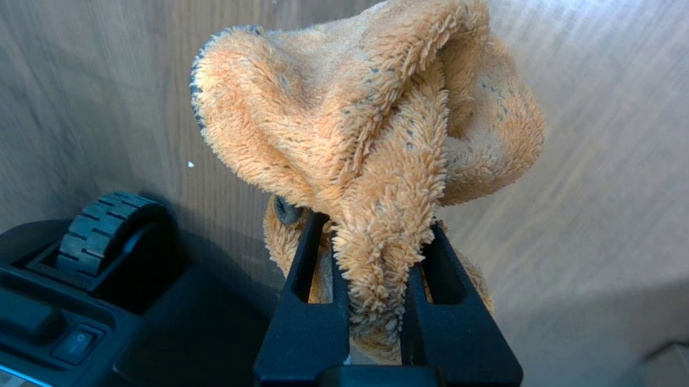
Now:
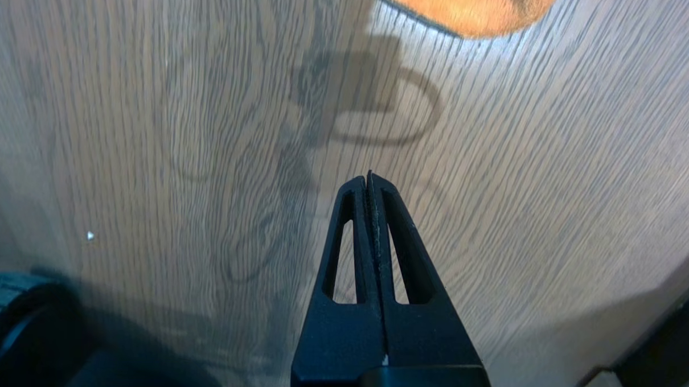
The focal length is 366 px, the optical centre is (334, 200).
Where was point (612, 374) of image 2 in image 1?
[687, 349]
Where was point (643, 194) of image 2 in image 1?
out of view
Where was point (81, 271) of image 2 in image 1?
[180, 197]
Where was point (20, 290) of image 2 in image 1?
[135, 207]
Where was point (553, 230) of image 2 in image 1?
[646, 191]
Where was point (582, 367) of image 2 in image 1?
[653, 338]
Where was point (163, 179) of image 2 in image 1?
hidden
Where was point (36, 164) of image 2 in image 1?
[152, 96]
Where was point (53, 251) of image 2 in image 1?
[159, 177]
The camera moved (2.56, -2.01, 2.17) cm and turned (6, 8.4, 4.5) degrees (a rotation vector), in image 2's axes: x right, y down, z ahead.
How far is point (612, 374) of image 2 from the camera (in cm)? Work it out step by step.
Same point in image 1: (687, 349)
Lens distortion: too large to triangulate
Depth ≈ 40.8 cm
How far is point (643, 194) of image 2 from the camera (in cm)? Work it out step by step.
Same point in image 1: out of view, so can't triangulate
Depth ≈ 30.6 cm
